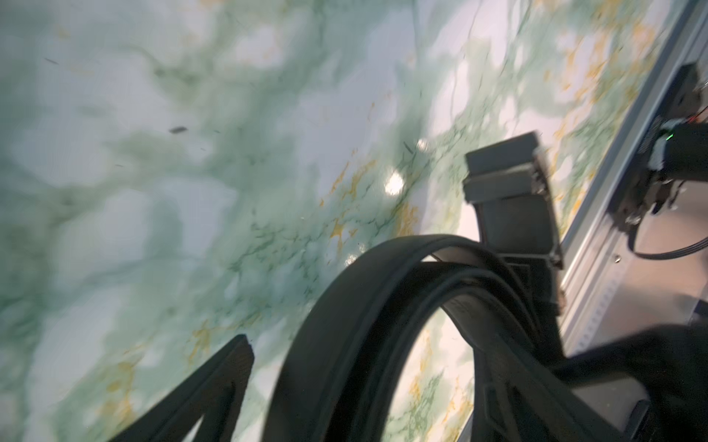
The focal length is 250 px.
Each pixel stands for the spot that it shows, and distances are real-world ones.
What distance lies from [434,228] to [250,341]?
13.3 centimetres

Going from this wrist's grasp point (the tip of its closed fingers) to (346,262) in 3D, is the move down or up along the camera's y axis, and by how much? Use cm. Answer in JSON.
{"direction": "up", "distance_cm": 1.9}

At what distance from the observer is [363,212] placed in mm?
151

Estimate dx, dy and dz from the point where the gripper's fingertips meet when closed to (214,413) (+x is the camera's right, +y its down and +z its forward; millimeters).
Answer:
(-49, 12, -15)

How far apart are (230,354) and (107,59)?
0.11 metres

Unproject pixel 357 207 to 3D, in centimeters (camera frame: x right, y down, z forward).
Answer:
(-0.5, 0.0, 14.9)

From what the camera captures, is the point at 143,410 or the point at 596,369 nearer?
the point at 596,369

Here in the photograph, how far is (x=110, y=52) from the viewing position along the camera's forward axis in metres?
0.09

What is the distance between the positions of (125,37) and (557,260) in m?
0.20

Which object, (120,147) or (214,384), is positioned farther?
(120,147)

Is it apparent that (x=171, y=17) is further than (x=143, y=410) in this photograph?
No

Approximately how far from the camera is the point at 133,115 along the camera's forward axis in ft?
0.33

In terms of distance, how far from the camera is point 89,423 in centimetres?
11.5

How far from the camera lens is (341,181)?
0.464ft

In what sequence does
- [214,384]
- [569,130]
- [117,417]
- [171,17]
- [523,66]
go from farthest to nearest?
[569,130] > [523,66] > [117,417] > [171,17] > [214,384]

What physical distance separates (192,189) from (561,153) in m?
0.28

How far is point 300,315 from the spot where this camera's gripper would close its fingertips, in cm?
6.6

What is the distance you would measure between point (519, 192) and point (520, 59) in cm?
11.9

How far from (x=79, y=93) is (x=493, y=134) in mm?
219

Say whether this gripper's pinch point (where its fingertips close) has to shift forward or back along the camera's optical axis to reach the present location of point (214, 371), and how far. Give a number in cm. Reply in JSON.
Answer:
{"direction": "back", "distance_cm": 2.0}

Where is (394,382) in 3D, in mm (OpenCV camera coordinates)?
(7, 43, 65)

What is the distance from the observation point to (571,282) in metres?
0.27

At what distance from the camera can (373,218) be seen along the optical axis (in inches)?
6.09

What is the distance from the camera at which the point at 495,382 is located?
9.2cm

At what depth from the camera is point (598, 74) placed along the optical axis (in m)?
0.22

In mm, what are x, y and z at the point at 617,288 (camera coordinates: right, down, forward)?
(328, 100, 322)

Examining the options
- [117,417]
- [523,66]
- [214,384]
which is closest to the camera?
[214,384]
